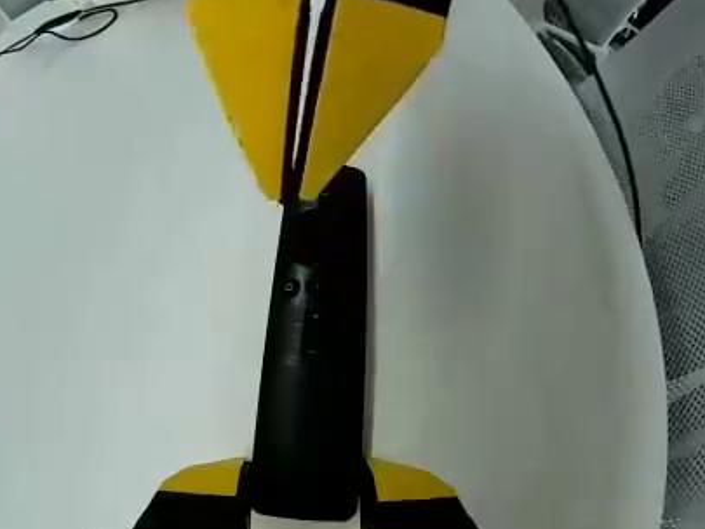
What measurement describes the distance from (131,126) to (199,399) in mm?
193

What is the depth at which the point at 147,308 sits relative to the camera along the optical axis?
14.7 cm

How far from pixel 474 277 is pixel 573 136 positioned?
6.27 inches

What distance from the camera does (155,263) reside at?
0.518 feet

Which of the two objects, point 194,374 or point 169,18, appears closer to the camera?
point 194,374

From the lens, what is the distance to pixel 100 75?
0.25m

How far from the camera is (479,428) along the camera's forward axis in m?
0.13

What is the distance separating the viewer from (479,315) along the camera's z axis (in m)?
0.15

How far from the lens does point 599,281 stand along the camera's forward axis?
16.7 cm

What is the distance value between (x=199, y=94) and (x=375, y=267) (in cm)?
17.9

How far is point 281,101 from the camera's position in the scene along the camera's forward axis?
6.1 cm

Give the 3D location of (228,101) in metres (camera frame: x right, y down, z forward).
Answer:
(-0.022, -0.030, 0.060)

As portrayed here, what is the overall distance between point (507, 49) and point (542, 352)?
0.28 m

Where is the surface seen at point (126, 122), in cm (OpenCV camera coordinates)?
(-15.7, -10.3, 21.1)

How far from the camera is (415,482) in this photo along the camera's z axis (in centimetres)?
8.1

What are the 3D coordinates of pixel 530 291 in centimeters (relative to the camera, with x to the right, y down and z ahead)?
(8.5, 1.2, 16.2)

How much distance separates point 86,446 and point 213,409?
0.213 ft

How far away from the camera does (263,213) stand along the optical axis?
17.4 cm

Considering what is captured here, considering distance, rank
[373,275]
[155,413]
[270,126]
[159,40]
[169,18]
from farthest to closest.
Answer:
[169,18]
[159,40]
[373,275]
[155,413]
[270,126]

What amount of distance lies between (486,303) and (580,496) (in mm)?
103

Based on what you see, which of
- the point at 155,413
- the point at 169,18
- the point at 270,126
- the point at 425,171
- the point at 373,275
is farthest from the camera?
the point at 169,18

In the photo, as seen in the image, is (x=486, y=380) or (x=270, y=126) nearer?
(x=270, y=126)

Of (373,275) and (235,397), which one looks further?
(373,275)
